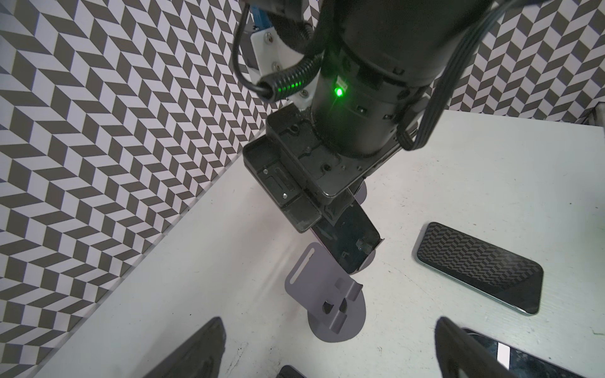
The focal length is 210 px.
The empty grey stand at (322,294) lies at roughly 9.3 inches from the camera.
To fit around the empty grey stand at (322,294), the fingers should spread 2.5 inches.
